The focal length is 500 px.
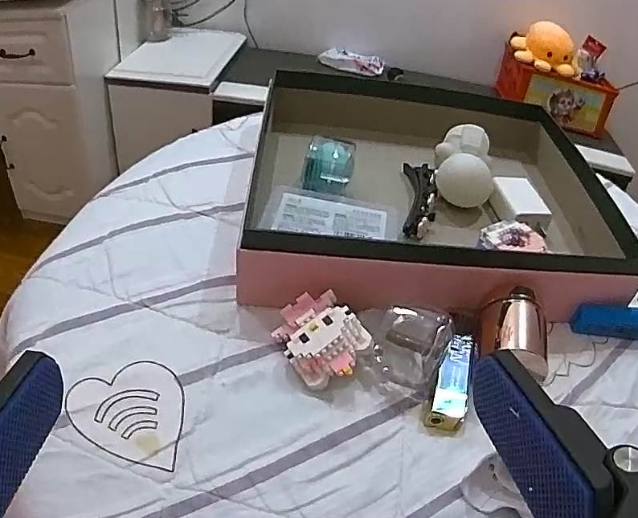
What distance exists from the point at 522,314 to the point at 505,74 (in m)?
1.302

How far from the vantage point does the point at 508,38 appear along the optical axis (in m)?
1.347

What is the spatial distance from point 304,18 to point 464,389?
4.518 feet

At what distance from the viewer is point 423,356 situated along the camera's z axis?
282mm

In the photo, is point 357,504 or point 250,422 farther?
point 250,422

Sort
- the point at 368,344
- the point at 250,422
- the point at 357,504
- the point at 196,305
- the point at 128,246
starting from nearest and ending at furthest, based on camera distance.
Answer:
1. the point at 357,504
2. the point at 250,422
3. the point at 368,344
4. the point at 196,305
5. the point at 128,246

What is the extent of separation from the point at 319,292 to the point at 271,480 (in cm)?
11.8

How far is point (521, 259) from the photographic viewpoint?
285 mm

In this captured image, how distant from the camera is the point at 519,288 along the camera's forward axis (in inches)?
11.53

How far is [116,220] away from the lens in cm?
34.3

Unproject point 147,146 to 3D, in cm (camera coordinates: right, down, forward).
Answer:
(-47.7, -31.1, 129.7)

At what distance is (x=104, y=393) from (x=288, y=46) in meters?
1.411

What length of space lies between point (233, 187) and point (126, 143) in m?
1.058

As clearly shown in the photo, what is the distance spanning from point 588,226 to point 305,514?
0.318m

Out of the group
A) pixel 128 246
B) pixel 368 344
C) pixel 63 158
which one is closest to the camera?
pixel 368 344

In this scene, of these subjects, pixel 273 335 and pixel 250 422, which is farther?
pixel 273 335

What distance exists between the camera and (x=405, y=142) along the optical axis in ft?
1.539

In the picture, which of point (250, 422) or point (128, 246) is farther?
point (128, 246)

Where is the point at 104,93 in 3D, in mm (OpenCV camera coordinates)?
(-569, -438, 1181)

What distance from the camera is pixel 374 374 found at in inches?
11.02

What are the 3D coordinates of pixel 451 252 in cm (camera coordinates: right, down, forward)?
(7.7, -0.3, 28.2)

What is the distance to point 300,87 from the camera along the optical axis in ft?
1.467

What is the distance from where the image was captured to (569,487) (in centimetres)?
7.1
